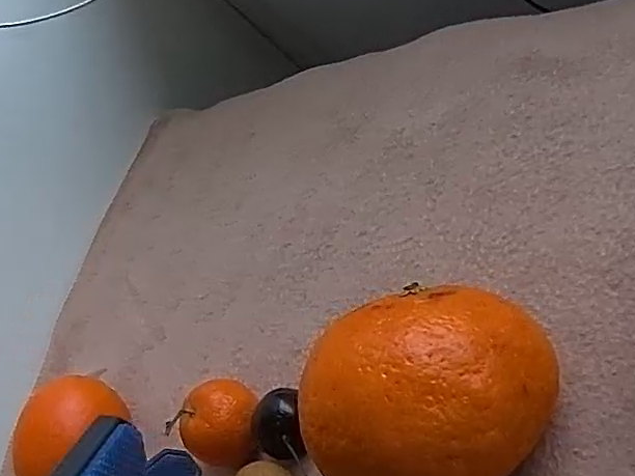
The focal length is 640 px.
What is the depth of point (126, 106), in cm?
47.3
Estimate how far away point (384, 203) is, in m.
0.276
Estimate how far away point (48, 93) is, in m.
0.416
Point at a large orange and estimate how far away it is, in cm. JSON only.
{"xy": [430, 393], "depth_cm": 15.0}
